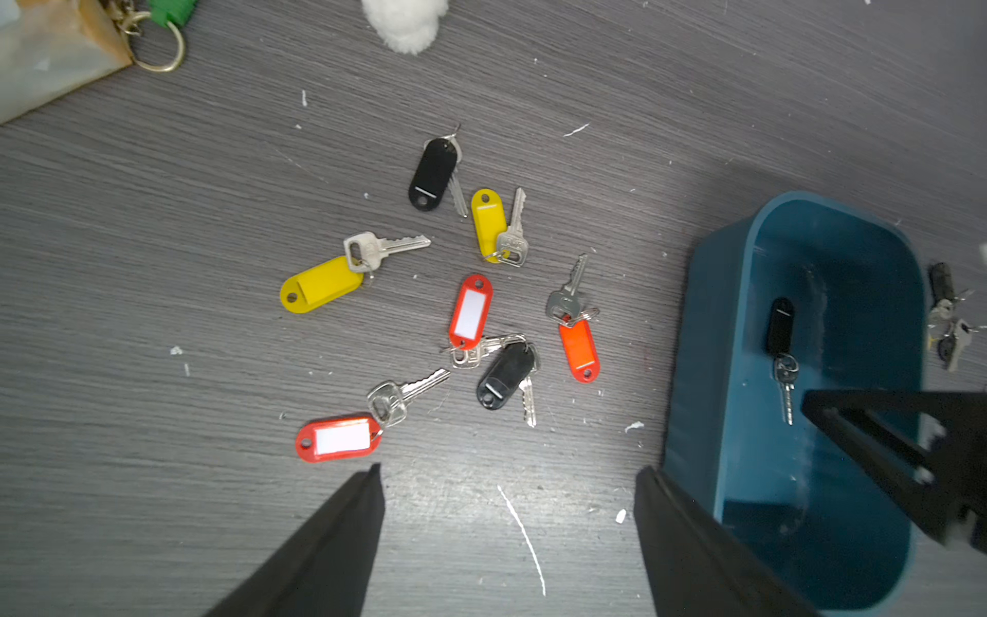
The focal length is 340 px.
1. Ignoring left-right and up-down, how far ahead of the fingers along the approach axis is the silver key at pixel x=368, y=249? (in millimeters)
Roughly 148 mm
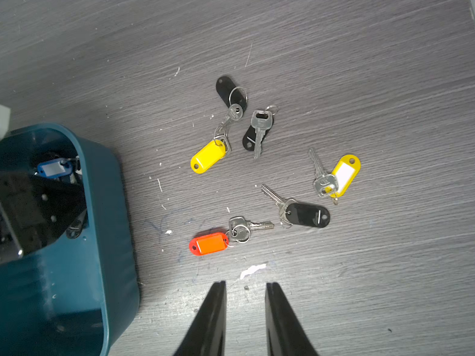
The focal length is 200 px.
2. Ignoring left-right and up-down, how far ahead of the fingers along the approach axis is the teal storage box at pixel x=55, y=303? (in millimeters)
Roughly 107 mm
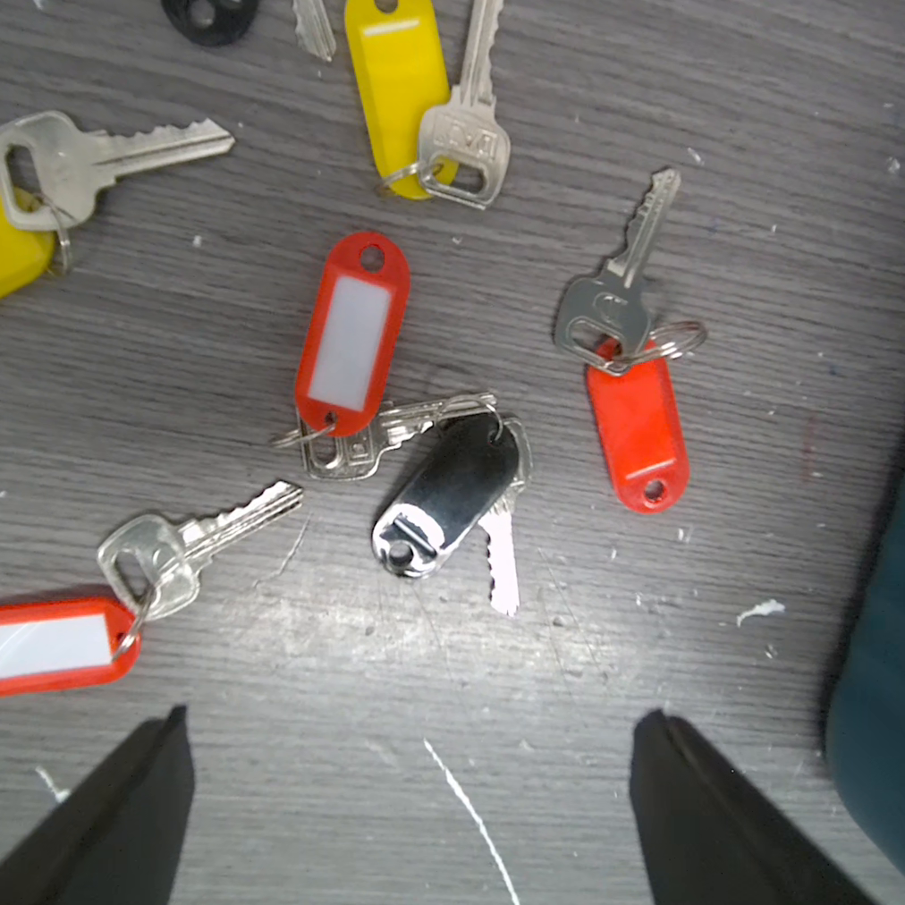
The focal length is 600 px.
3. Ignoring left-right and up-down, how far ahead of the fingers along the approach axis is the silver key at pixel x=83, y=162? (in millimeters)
Roughly 87 mm
